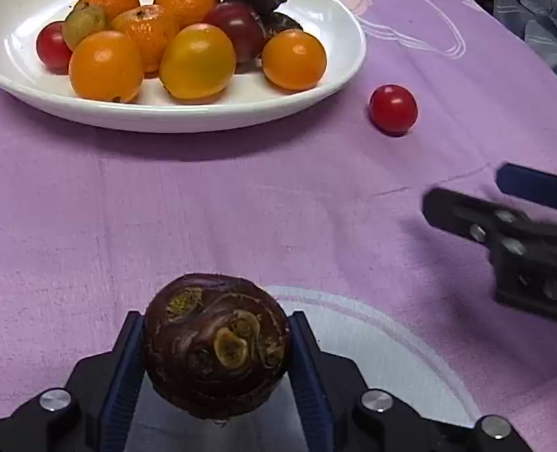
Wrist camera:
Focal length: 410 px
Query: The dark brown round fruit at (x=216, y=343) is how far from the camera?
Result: 100 millimeters.
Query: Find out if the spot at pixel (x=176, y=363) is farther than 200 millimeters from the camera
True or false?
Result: False.
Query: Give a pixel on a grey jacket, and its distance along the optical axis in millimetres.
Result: Not in frame.
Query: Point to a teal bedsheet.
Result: No teal bedsheet in this image.
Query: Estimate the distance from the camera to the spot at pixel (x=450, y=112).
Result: 273 millimeters.
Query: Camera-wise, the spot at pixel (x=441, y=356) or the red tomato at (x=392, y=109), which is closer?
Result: The spot at pixel (x=441, y=356).
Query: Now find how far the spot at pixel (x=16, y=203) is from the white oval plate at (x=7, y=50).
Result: 118 millimeters.
